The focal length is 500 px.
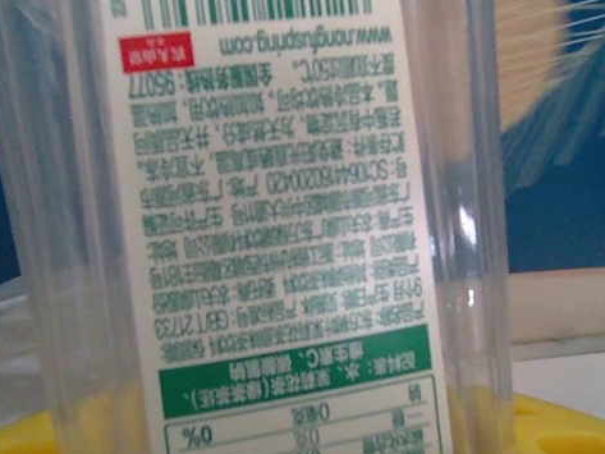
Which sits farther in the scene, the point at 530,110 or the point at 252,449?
the point at 530,110

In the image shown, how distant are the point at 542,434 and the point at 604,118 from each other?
1.266 feet

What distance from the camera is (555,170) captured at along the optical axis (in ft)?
1.37

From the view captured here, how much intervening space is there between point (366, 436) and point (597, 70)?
37.3cm

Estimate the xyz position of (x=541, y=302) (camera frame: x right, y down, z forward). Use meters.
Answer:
(0.276, 0.087, 0.580)

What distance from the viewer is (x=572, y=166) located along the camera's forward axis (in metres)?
0.42

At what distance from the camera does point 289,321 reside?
0.06 m

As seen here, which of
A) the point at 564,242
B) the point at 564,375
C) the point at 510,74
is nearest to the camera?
the point at 510,74

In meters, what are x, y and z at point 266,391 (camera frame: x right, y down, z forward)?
(-0.004, 0.020, 0.062)

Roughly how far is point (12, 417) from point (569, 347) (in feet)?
2.03

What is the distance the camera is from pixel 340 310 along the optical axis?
64 millimetres

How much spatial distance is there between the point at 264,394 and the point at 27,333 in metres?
0.24

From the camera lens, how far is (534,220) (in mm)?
463

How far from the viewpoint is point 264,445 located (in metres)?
0.06

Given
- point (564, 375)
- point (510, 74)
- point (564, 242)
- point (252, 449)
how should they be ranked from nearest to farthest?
point (252, 449), point (510, 74), point (564, 242), point (564, 375)

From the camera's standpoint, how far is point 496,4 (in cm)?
29.8

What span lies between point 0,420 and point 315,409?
291 mm

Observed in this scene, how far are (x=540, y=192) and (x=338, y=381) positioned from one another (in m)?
0.43

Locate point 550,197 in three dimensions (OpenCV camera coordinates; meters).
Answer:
(0.219, -0.026, 0.442)

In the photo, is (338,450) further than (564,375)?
No

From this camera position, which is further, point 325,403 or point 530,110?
point 530,110

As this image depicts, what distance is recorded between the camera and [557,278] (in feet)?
1.79

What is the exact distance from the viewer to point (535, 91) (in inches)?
13.85
